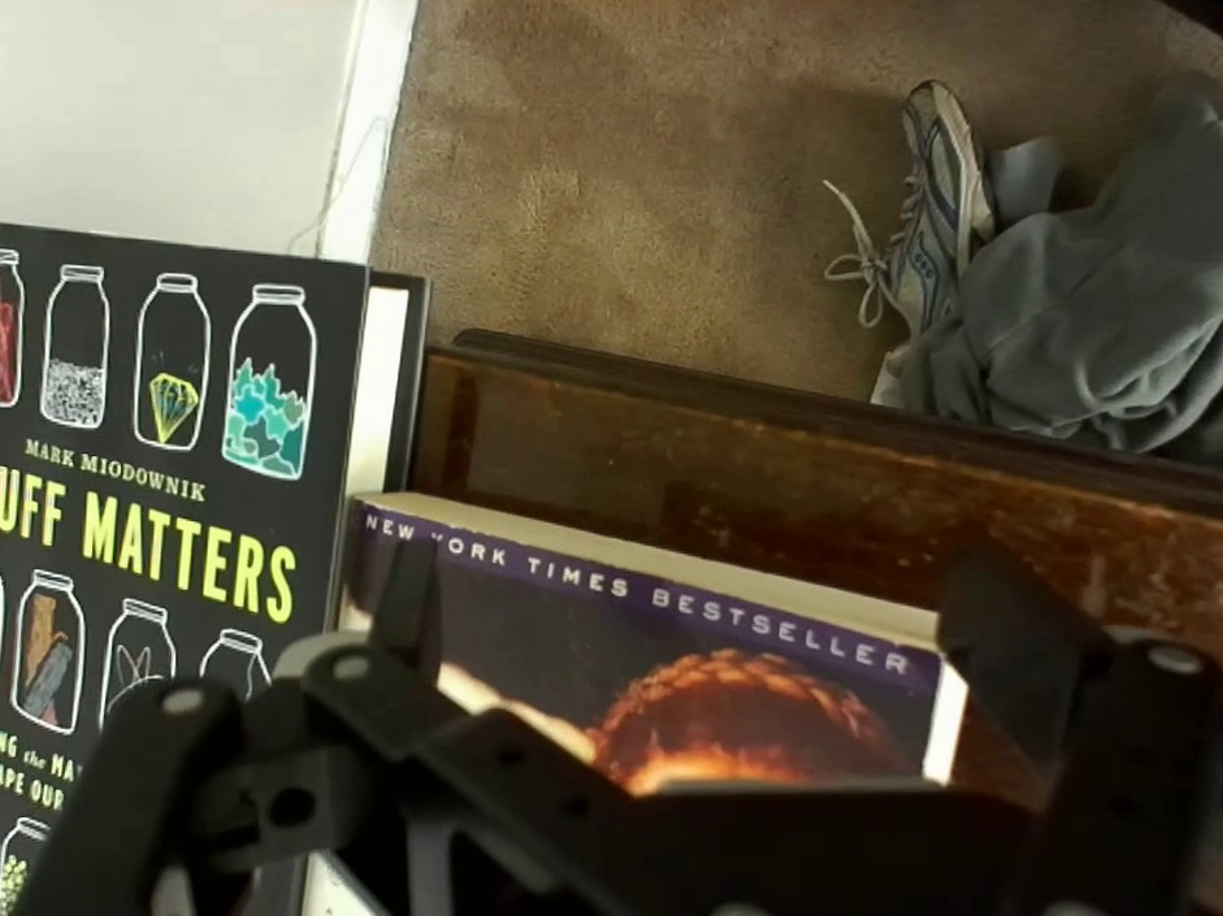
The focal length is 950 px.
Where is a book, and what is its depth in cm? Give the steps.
Position in the image: (703, 671)
Endpoints: (345, 601), (955, 741)
Span in the image = sqrt((955 - 345)^2 + (741 - 601)^2) = 626 px
True span ≈ 13.1 cm
Distance from the camera = focal length * true span / span in the image = 950 * 13.1 / 626 = 19.9 cm
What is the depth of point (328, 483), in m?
0.219
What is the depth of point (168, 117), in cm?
92.5
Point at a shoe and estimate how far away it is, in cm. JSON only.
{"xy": [911, 270], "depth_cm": 86.8}
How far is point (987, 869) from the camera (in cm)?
8.5
